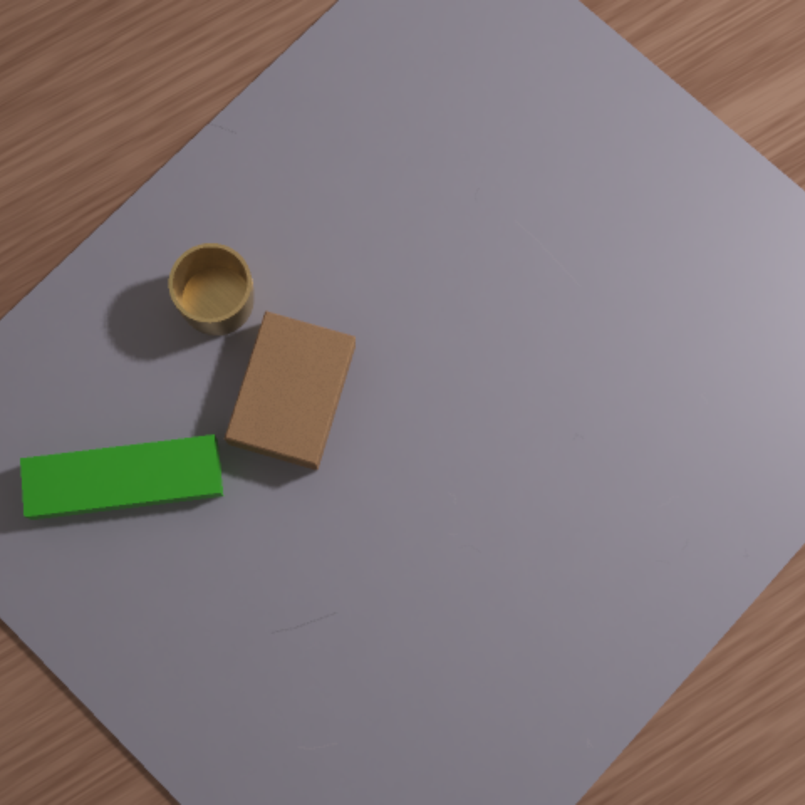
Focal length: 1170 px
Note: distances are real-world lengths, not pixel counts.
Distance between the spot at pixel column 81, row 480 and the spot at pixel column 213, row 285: 11 cm
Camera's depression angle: 78°
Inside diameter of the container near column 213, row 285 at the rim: 3 cm
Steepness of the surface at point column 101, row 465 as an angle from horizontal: 0°
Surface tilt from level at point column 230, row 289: 0°
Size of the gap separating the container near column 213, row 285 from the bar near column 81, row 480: 5 cm
